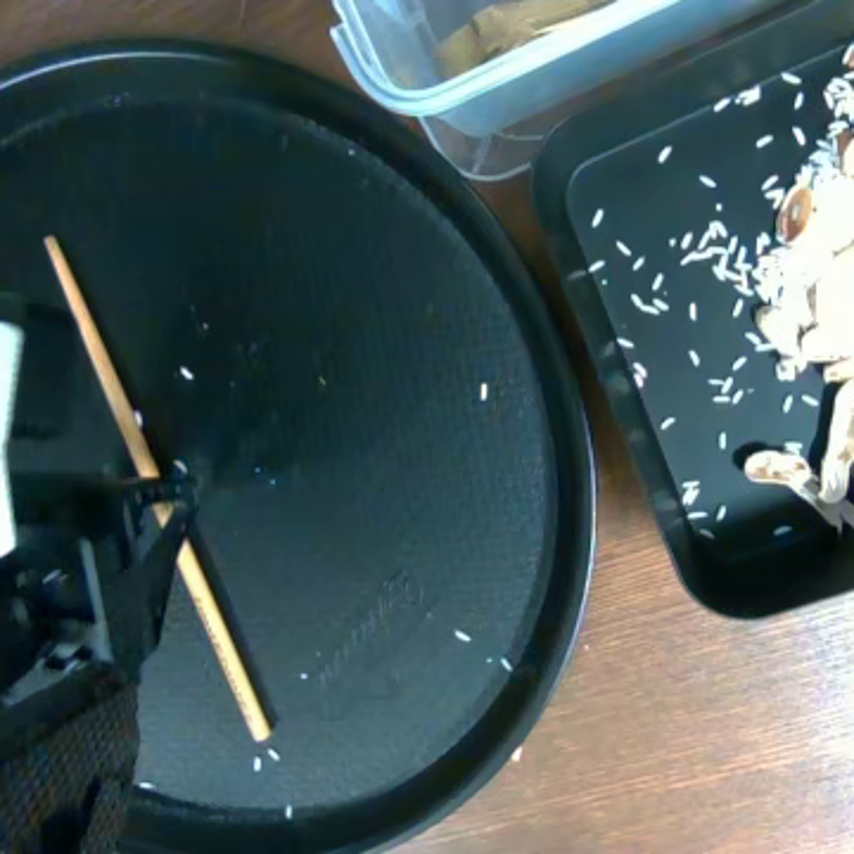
Q: lateral offset of the black rectangular tray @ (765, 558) from the end effector's fingertips.
A: 10.5cm to the left
B: 10.5cm to the right
Answer: B: 10.5cm to the right
How far ahead, along the approach direction, is the black rectangular tray from the gripper fingers?
A: 2.2cm
B: 4.5cm
C: 9.1cm
D: 18.4cm
Answer: D: 18.4cm
